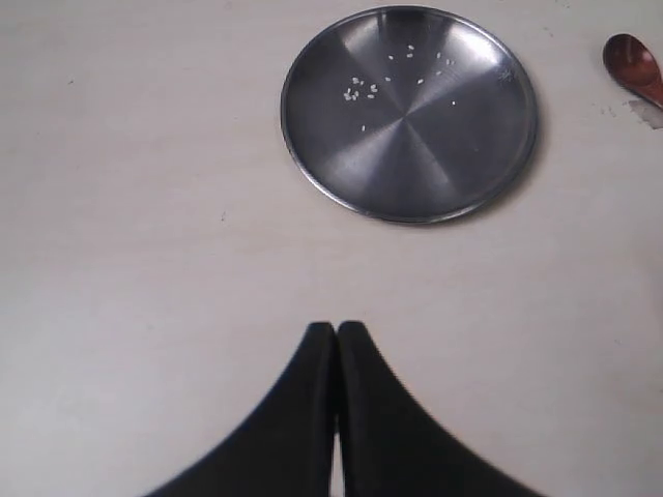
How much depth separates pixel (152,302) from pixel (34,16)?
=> about 9.4 centimetres
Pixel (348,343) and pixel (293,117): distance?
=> about 32.6 centimetres
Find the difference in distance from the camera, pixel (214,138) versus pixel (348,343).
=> about 30.8 centimetres
